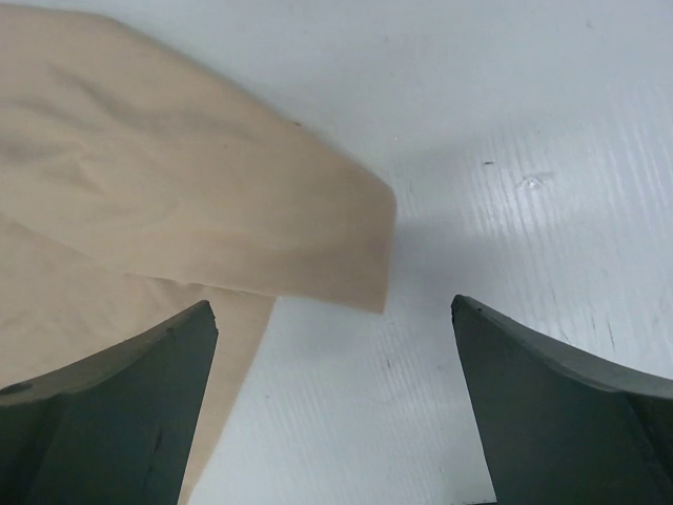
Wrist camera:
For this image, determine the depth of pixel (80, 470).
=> I'd estimate 71 mm.
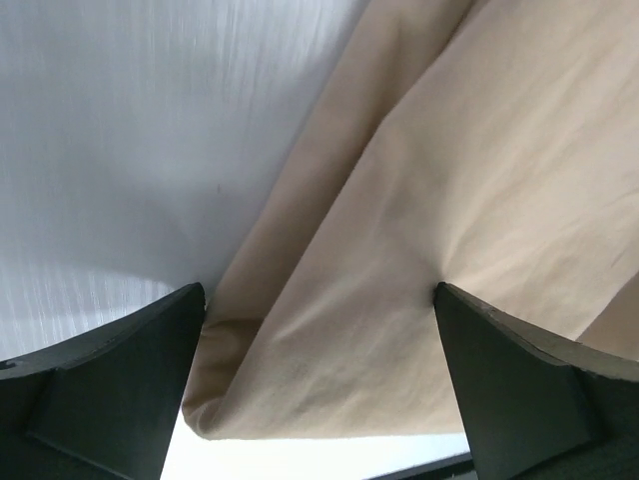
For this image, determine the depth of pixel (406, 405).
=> I'd estimate 199 mm.
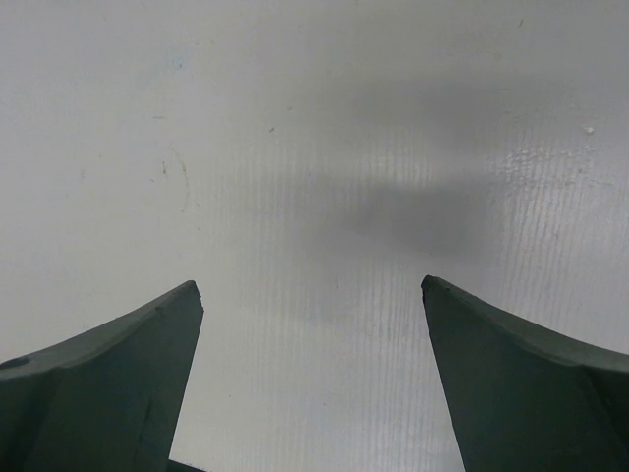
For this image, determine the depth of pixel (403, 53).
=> I'd estimate 197 mm.
